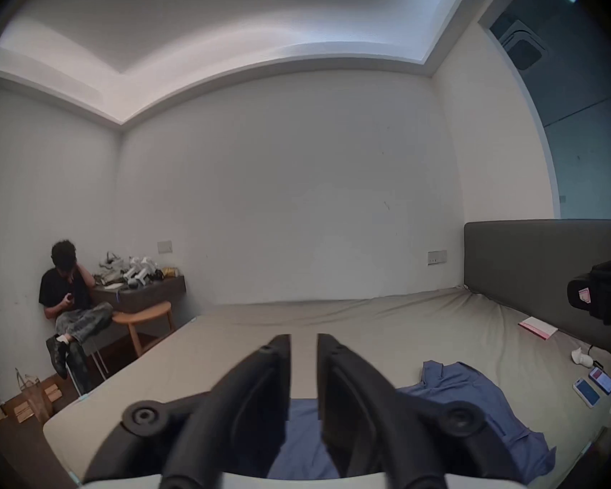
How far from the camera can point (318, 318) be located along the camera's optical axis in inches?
44.67

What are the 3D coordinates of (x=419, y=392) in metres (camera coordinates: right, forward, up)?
(0.345, 0.444, -0.444)

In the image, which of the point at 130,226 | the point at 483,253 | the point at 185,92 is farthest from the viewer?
the point at 130,226

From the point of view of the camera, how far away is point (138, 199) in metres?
1.498

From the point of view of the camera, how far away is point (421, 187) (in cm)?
130.9

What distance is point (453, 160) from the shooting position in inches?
49.82

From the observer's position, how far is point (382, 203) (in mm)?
1343

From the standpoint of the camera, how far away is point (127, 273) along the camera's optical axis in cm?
117.0

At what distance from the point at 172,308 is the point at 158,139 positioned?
160.2cm

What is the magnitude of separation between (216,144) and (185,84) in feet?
2.473

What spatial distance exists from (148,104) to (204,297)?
1942 millimetres

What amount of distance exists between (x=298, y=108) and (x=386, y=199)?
0.955m

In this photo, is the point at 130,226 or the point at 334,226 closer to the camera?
the point at 334,226

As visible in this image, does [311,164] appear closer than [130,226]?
Yes

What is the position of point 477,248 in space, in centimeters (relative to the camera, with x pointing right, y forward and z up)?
(121.3, 110.6, -2.4)

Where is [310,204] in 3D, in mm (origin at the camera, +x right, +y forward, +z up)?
(37, 1383, 274)

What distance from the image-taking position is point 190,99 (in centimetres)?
140.5

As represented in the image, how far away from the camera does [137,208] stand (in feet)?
4.933

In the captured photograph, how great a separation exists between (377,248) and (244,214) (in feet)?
3.193

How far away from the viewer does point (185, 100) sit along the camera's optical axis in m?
1.393

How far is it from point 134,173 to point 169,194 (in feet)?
2.029

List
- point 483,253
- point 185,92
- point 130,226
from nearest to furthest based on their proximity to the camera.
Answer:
point 483,253 → point 185,92 → point 130,226

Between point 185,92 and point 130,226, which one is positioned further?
point 130,226
